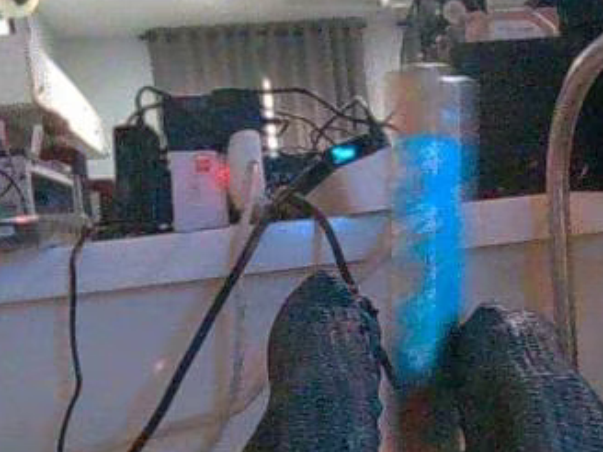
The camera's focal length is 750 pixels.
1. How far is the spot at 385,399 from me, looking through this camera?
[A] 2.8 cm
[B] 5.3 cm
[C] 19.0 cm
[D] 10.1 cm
D
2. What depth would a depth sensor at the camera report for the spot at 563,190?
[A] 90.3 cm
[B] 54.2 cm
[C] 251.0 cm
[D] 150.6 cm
B
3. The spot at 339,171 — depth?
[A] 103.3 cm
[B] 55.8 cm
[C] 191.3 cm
B
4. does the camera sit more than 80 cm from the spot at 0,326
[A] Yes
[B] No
B
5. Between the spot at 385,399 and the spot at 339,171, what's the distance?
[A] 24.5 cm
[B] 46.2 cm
B
